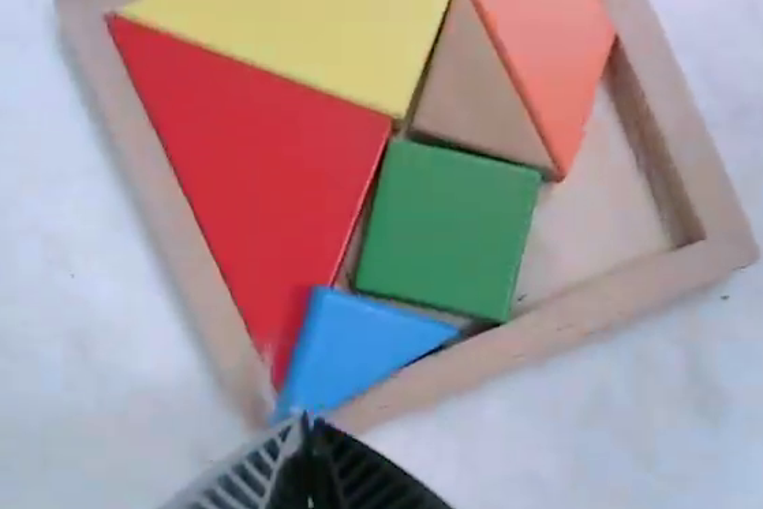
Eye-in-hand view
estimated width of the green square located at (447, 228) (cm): 3.5
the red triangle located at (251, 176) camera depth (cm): 13.9
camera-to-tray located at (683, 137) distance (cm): 13.7
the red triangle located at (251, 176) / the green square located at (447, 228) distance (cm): 4.5
